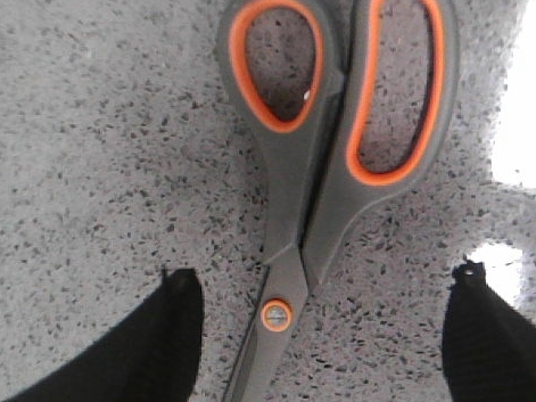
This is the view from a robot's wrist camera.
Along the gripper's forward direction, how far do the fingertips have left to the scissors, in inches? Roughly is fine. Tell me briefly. Approximately 3in.
